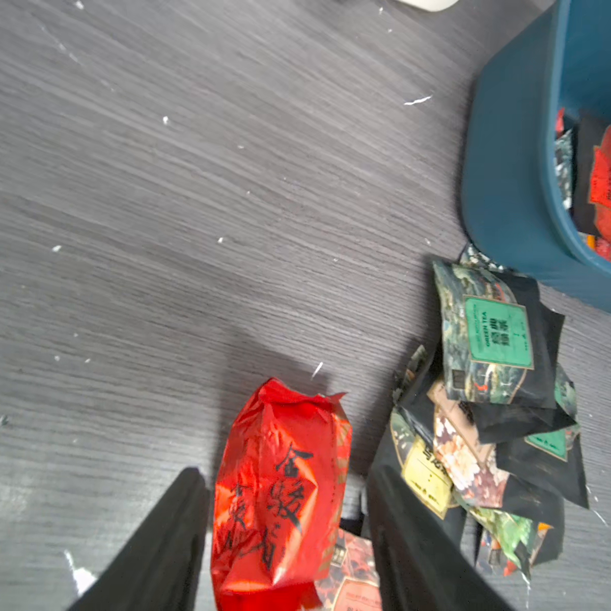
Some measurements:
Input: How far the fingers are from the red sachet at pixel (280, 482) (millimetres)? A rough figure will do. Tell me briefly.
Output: 50 mm.
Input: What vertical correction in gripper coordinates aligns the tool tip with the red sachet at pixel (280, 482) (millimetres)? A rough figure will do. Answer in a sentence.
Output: For the arm to point straight at the red sachet at pixel (280, 482), its up/down shift in the end effector's frame is 39 mm down.
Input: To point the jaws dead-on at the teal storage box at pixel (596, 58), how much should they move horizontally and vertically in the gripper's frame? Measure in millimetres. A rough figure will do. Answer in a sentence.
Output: It's 220 mm to the right and 119 mm up in the gripper's frame.
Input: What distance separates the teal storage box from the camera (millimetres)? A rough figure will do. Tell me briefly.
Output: 236 mm.
